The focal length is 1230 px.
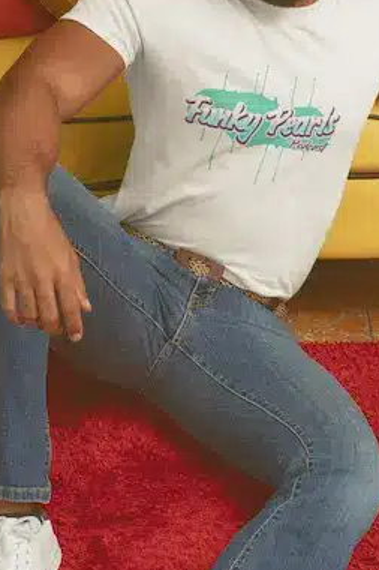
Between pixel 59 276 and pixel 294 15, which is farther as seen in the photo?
pixel 294 15

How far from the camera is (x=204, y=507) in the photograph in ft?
5.77

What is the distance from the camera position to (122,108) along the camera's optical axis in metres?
2.00

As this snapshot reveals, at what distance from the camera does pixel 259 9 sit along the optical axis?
1.67 meters

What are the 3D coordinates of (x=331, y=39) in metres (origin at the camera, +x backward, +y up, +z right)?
(-1.68, 0.34, 0.20)

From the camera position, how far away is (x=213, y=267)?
169 centimetres

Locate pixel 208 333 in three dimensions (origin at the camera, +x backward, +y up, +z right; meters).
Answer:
(-1.63, -0.06, 0.03)

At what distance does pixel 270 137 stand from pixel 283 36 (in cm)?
14

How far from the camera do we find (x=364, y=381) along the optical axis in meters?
2.04

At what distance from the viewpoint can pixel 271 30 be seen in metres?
1.66

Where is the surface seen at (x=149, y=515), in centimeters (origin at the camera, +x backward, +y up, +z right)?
(-175, -33, -6)

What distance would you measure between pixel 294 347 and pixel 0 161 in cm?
47

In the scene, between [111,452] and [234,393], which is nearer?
[234,393]

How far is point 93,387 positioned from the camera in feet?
6.68

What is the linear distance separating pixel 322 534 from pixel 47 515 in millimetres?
449

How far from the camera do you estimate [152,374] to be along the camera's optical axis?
166 cm

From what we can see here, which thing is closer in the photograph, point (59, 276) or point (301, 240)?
point (59, 276)

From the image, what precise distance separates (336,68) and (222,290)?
34cm

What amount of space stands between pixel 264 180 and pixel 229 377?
28 centimetres

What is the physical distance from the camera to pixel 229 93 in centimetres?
165

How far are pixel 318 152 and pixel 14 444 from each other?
1.88 feet
